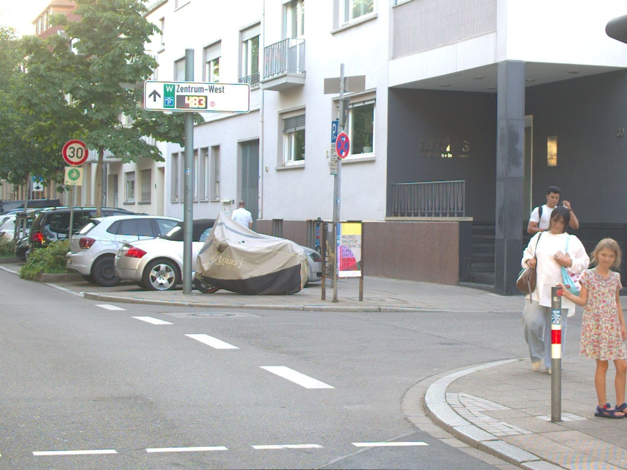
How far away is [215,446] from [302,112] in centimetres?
2646

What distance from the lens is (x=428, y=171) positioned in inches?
1118

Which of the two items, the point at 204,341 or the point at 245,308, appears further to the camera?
the point at 245,308

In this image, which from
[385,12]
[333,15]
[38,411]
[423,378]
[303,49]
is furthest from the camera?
[303,49]

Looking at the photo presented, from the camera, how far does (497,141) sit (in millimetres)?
28869

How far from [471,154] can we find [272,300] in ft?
28.7

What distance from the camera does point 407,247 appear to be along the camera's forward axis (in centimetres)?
2768

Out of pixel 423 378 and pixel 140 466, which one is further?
pixel 423 378

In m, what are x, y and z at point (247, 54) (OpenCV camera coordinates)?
(-1.96, -5.32, 39.73)

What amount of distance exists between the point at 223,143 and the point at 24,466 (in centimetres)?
3471

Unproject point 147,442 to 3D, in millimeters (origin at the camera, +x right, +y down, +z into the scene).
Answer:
(-1073, 1334, 8668)

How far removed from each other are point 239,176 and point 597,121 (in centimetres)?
1697

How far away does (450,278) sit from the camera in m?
25.6

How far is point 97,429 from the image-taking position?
9.13 meters

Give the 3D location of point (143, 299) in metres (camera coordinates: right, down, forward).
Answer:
(-2.80, 1.06, 22.07)

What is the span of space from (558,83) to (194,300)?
372 inches

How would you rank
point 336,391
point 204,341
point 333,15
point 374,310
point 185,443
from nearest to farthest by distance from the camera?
1. point 185,443
2. point 336,391
3. point 204,341
4. point 374,310
5. point 333,15

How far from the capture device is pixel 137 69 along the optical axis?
94.7ft

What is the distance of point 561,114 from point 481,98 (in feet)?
7.99

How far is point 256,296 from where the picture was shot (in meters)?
22.6

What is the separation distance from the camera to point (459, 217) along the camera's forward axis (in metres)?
25.5

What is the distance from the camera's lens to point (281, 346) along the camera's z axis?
47.5 feet
